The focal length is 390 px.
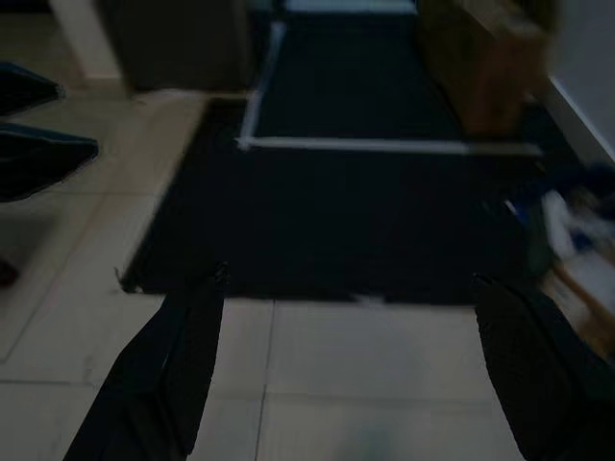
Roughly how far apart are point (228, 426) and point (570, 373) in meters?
0.729

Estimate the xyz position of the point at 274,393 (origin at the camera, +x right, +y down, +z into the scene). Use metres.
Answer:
(-0.061, 0.313, 0.732)

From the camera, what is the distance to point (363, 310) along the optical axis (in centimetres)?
85.0

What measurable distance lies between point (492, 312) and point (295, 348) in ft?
2.424

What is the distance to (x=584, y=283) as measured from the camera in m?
0.742

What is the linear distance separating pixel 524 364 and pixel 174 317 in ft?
0.240

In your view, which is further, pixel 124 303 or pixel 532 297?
pixel 124 303

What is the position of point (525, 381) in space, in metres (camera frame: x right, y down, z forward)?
(0.045, 0.032, 0.080)

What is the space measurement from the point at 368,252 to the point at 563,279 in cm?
40.5

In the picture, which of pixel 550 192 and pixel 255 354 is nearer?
pixel 255 354

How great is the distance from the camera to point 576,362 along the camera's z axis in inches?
2.75

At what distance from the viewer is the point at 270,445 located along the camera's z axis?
671mm

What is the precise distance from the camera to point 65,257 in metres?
0.965

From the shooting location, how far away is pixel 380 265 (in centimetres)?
92.8

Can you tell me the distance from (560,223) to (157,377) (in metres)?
1.023

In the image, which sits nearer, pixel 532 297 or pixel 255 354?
pixel 532 297

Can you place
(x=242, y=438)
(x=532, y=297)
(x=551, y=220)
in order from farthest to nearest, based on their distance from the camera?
(x=551, y=220) > (x=242, y=438) > (x=532, y=297)

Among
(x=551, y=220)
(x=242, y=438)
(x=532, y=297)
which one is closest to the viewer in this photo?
(x=532, y=297)

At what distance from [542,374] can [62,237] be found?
115.8 centimetres

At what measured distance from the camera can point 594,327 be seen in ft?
2.436

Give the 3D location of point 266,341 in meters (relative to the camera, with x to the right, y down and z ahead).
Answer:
(-0.083, 0.236, 0.802)

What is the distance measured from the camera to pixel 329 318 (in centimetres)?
83.9

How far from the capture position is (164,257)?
95.3cm
